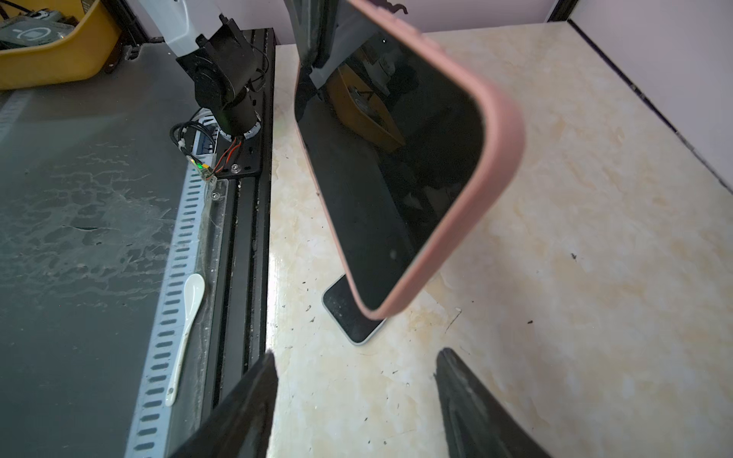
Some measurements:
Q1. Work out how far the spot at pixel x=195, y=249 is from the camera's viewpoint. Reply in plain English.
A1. The scene depth at the spot at pixel x=195, y=249 is 349 mm.

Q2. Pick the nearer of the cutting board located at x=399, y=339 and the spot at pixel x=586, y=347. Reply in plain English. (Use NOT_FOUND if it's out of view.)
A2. NOT_FOUND

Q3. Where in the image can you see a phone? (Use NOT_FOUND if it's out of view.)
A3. x=388, y=158

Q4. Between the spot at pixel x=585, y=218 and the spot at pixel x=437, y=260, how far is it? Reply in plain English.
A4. Measured point to point, the spot at pixel x=437, y=260 and the spot at pixel x=585, y=218 are 439 mm apart.

